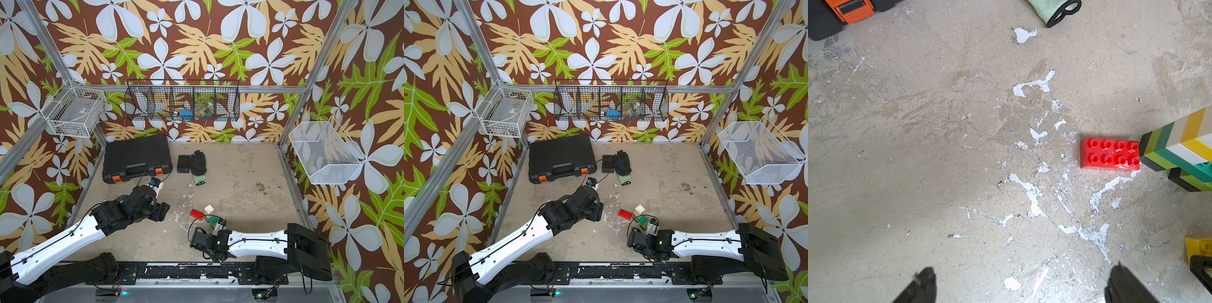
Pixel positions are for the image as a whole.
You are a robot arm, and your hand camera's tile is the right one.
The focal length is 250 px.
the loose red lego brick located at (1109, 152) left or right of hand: Right.
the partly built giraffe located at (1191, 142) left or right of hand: Right.
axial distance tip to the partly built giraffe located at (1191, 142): 5.3 inches.
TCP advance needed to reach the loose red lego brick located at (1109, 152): 7.3 inches.
